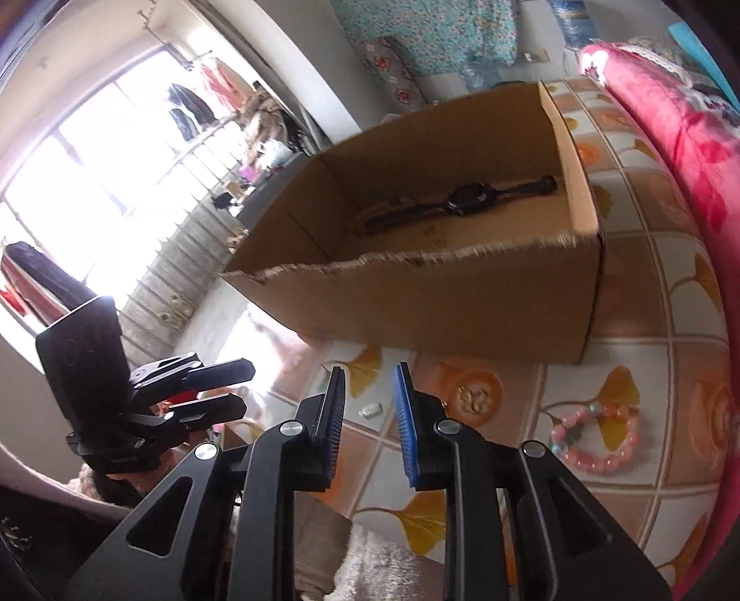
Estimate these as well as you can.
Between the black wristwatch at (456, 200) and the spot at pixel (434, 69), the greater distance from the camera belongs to the spot at pixel (434, 69).
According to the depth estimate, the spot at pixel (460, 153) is 0.271 meters from the camera.
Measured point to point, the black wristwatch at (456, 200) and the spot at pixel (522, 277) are 0.209 meters apart.
